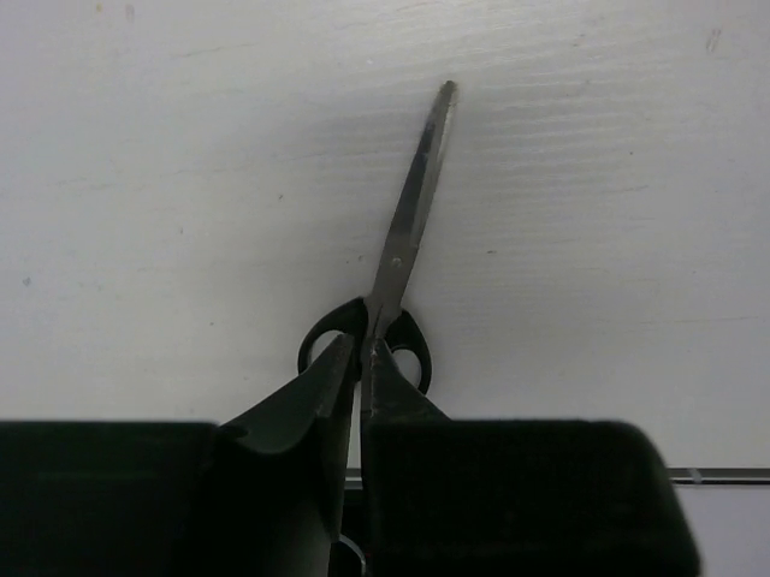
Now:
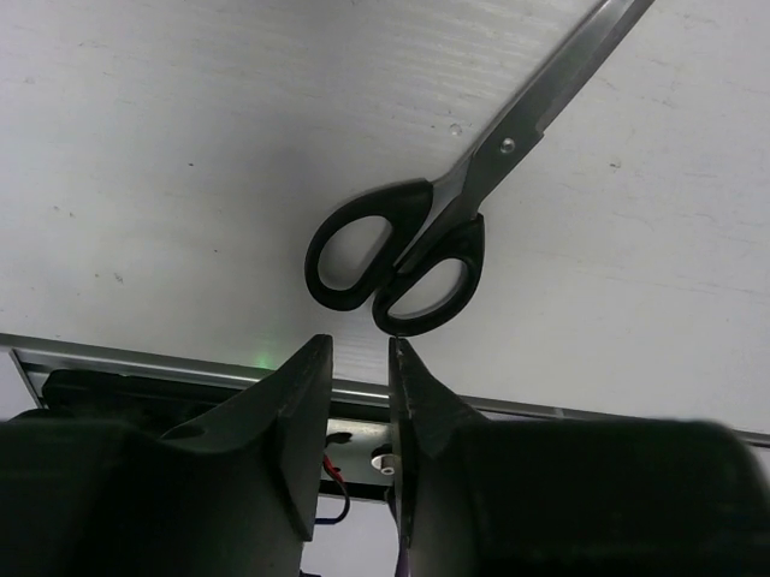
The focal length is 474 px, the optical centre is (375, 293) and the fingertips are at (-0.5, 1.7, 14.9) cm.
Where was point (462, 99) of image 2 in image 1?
[357, 239]
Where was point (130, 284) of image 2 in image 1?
[199, 412]
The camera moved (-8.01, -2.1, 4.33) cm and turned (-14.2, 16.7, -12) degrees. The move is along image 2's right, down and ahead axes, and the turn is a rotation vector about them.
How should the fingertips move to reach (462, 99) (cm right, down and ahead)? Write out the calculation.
Same point in image 1: (357, 239)
Lens distortion: small
With the camera's turn undone = (357, 239) rotated by (14.2, -16.7, 12) degrees = (234, 89)
Disparity in x = 234 - 462 = -228 px
Pixels from centre = 234 - 375 = -141 px
Depth = (focal length × move right - pixels from centre × move ahead) / disparity = (474 × (-8.01) - (-141) × 4.33) / (-228) = (-3796.74 - (-610.53)) / (-228) = -3186.21 / (-228) = 14.0 cm
Right of the camera = (x - centre x) × depth / focal length = (462 - 375) × 14.0 / 474 = 2.6 cm
Down from the camera = (y - centre y) × depth / focal length = (99 - 293) × 14.0 / 474 = -5.7 cm
From the fingertips = (right, down, depth) - fingertips = (2.6, -5.7, 14.0) - (-0.5, 1.7, 14.9) = (3.1, -7.4, -0.9) cm
Would the fingertips close on that exact spot? no
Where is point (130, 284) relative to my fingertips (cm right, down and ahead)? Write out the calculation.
Same point in image 1: (199, 412)
Lens distortion: small
With the camera's turn undone = (199, 412) rotated by (14.2, -16.7, 12) degrees = (12, 241)
Disparity in x = 12 - 130 = -118 px
Pixels from centre = 12 - 375 = -363 px
Depth = (focal length × move right - pixels from centre × move ahead) / disparity = (474 × (-8.01) - (-363) × 4.33) / (-118) = (-3796.74 - (-1571.79)) / (-118) = -2224.95 / (-118) = 18.9 cm
Right of the camera = (x - centre x) × depth / focal length = (130 - 375) × 18.9 / 474 = -9.8 cm
Down from the camera = (y - centre y) × depth / focal length = (284 - 293) × 18.9 / 474 = -0.4 cm
From the fingertips = (right, down, depth) - fingertips = (-9.8, -0.4, 18.9) - (-0.5, 1.7, 14.9) = (-9.3, -2.1, 4.0) cm
Would the fingertips close on that exact spot? no
